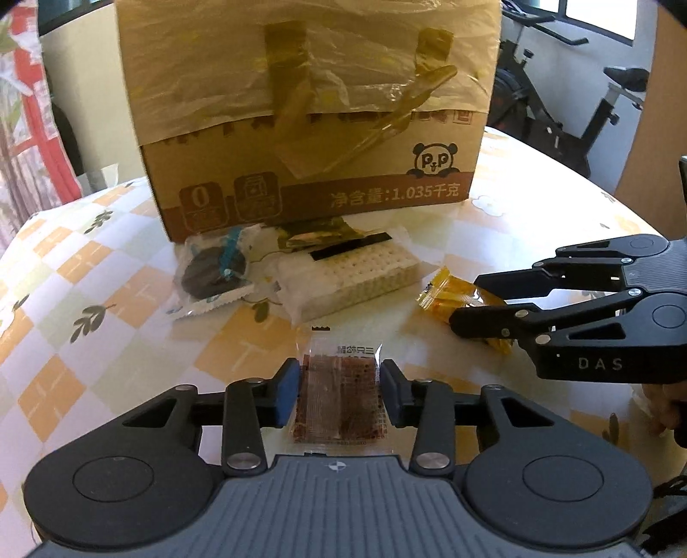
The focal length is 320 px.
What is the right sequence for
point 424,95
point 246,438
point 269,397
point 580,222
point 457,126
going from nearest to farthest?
1. point 246,438
2. point 269,397
3. point 424,95
4. point 457,126
5. point 580,222

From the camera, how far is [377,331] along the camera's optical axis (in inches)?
7.51

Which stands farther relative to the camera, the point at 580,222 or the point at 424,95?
the point at 580,222

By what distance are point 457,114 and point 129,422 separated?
29.8cm

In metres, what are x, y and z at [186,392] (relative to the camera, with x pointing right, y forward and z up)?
(-0.048, 0.091, -0.032)

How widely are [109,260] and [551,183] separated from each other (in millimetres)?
550

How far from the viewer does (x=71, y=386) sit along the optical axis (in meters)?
0.152

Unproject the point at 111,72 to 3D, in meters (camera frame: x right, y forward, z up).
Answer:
(-0.883, 0.786, 0.858)

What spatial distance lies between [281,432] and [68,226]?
383 millimetres

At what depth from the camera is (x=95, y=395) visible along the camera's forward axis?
0.492 feet

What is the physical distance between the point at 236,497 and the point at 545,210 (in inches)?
15.29

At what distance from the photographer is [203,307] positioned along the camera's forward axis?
192mm

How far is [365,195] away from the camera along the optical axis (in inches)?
10.64

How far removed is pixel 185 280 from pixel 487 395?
7.66 inches

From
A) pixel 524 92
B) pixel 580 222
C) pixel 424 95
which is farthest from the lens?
pixel 524 92

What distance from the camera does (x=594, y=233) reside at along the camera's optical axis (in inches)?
11.01

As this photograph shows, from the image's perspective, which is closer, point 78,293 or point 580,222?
point 78,293

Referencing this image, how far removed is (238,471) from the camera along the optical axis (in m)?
0.057

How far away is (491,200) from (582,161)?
122.4 cm

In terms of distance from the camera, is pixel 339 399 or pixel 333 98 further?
pixel 333 98

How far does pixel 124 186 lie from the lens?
0.360 meters

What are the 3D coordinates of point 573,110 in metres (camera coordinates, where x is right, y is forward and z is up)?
(1.171, 1.081, 0.913)

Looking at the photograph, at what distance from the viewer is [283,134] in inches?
8.27
